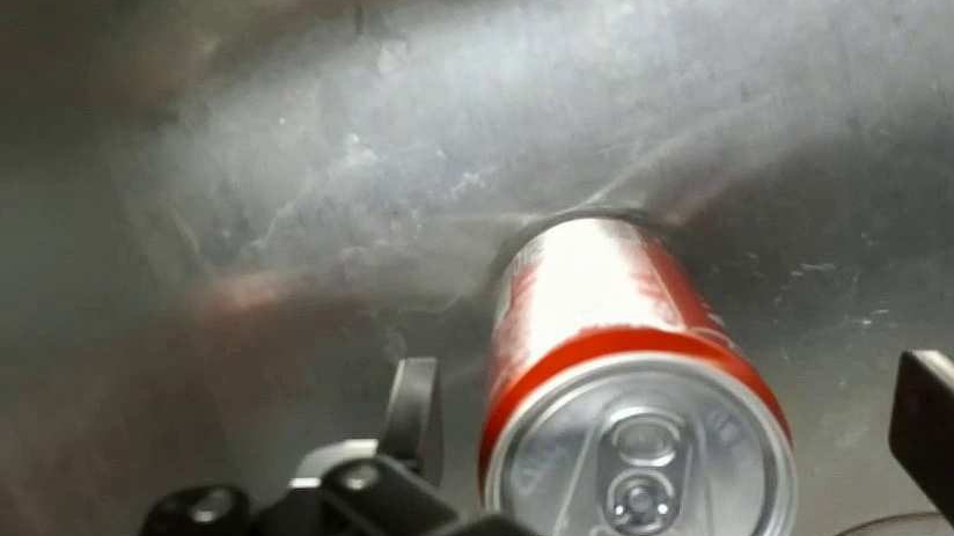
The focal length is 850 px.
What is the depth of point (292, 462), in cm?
26.6
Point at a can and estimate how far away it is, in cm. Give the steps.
Location: (636, 455)
Edges: (489, 398), (775, 398)
Size in pixels = 775 - 489 = 286 px
Physical size: about 5.0 cm
Depth = focal length * physical size / size in pixels = 850 * 5.0 / 286 = 14.9 cm
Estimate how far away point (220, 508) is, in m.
0.107
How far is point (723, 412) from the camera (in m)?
0.147
